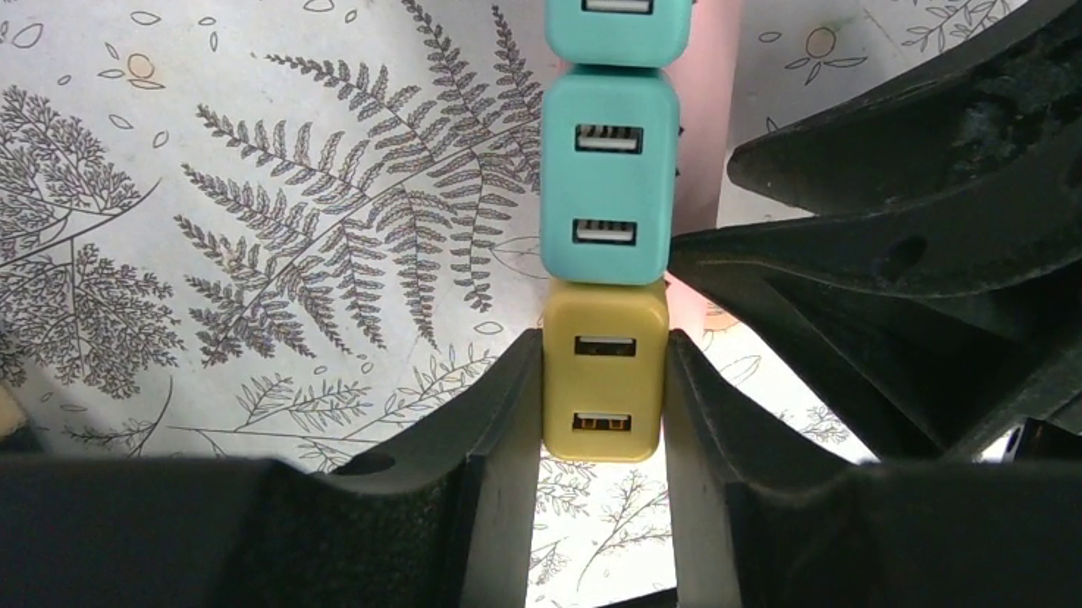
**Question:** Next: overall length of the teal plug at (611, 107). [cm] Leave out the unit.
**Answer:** 4.0

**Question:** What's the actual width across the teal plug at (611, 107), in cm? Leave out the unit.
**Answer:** 2.5

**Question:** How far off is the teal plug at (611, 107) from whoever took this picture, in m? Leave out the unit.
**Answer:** 0.113

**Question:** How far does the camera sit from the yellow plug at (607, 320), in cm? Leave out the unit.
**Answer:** 12.6

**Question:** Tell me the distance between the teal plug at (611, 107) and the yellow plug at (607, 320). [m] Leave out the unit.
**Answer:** 0.042

